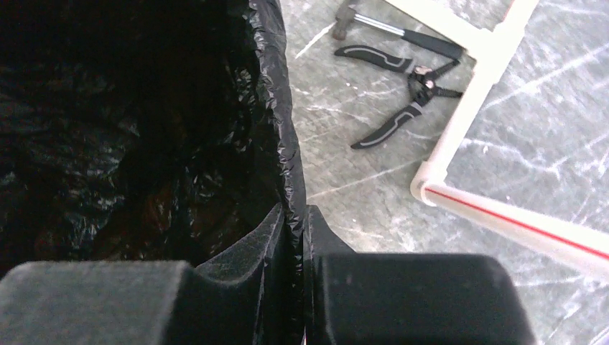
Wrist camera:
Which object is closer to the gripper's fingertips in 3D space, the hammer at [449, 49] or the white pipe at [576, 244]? white pipe
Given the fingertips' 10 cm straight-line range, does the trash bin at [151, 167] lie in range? no
